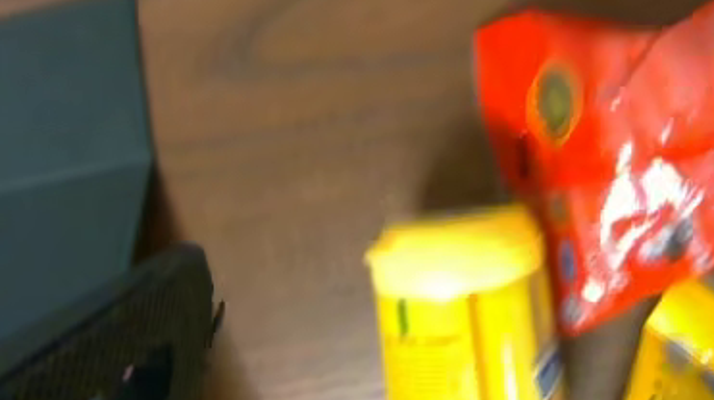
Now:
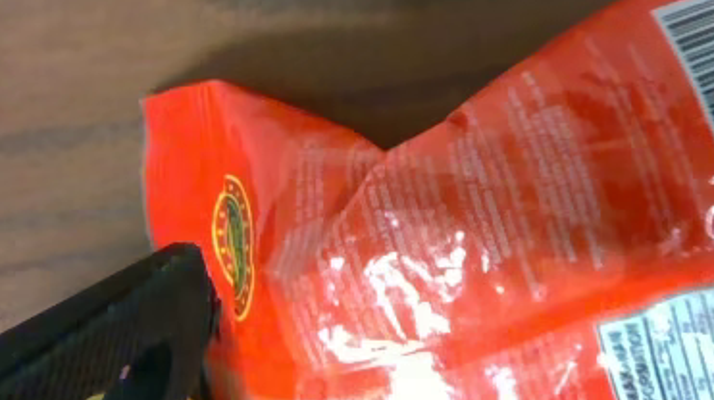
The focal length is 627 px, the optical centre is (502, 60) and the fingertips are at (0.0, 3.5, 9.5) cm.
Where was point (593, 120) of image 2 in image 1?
out of view
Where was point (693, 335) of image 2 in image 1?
out of view
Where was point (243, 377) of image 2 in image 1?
[566, 173]
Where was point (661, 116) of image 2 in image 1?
out of view
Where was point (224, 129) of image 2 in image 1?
[538, 37]
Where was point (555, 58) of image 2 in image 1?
out of view
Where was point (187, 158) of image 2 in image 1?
[509, 60]
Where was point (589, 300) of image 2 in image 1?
out of view
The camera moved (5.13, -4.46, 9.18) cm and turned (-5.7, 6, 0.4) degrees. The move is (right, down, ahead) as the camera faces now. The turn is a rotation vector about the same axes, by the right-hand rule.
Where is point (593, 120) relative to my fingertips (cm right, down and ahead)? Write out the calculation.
Same point in image 1: out of view, so can't triangulate
Depth by eye ≈ 11.7 cm
Right of the camera = (x - centre x) · depth / focal length = (593 - 502) · 11.7 / 627 = 1.7 cm
Down from the camera = (y - centre y) · depth / focal length = (120 - 60) · 11.7 / 627 = 1.1 cm
From the fingertips = (right, down, depth) - fingertips = (1.7, 1.1, 11.7) - (0.0, 3.5, 9.5) = (1.7, -2.4, 2.2) cm
Between the fingers? no
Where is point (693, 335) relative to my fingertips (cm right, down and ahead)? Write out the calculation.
Same point in image 1: out of view, so can't triangulate
Depth by eye ≈ 11.7 cm
Right of the camera = (x - centre x) · depth / focal length = (693 - 502) · 11.7 / 627 = 3.6 cm
Down from the camera = (y - centre y) · depth / focal length = (335 - 60) · 11.7 / 627 = 5.1 cm
From the fingertips = (right, down, depth) - fingertips = (3.6, 5.1, 11.7) - (0.0, 3.5, 9.5) = (3.6, 1.6, 2.2) cm
Between the fingers? no
